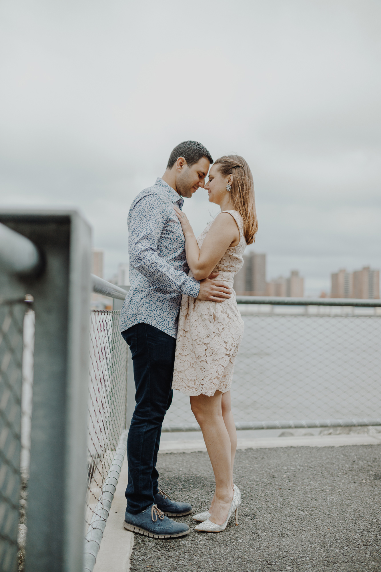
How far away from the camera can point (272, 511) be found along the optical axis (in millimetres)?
2367

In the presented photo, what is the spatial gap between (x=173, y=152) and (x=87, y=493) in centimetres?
194

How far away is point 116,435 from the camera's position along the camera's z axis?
290 centimetres

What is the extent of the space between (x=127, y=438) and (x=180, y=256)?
3.15 ft

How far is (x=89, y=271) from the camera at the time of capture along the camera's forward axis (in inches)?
26.9

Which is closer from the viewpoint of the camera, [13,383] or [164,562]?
[13,383]

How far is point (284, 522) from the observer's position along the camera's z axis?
224 centimetres

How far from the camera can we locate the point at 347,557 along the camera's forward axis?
6.25 ft

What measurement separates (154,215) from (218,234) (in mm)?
341

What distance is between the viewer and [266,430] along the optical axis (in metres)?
5.29

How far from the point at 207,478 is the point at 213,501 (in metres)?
0.67

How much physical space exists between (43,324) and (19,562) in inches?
73.3

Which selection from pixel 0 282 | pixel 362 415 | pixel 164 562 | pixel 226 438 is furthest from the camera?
pixel 362 415

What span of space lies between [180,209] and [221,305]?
583mm

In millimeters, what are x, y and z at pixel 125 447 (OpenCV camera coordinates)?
(-441, 1089, 2846)

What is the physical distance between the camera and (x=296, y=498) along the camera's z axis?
253cm

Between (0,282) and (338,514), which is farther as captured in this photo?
(338,514)

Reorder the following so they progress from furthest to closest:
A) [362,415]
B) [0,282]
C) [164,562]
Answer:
[362,415], [164,562], [0,282]

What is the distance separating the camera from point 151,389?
6.78 ft

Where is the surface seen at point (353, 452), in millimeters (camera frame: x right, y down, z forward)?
(1319, 1346, 3408)

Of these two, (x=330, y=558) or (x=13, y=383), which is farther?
(x=330, y=558)

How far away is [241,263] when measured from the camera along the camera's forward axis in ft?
7.67

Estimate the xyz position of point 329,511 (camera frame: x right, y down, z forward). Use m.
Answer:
(0.78, 1.27, 2.37)
